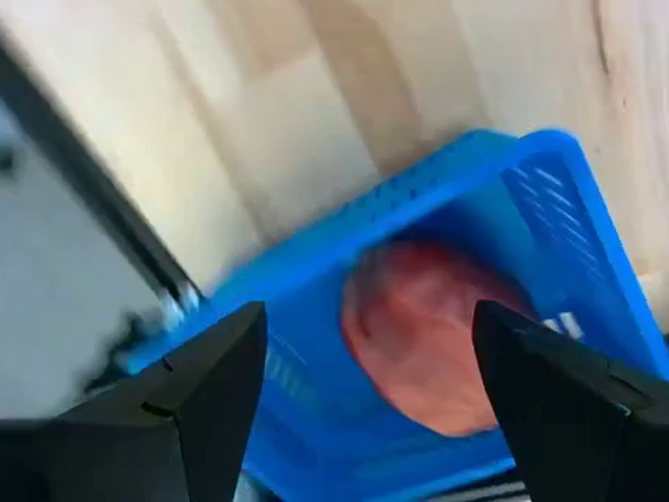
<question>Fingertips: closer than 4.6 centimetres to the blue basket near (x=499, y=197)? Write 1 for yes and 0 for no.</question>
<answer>0</answer>
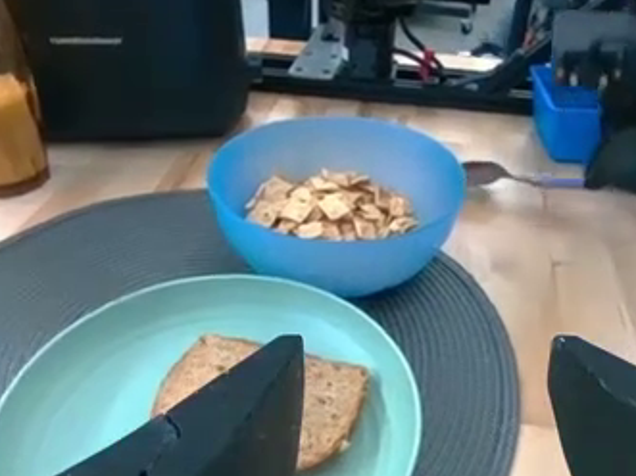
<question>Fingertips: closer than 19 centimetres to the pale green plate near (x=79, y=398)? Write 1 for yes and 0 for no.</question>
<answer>0</answer>
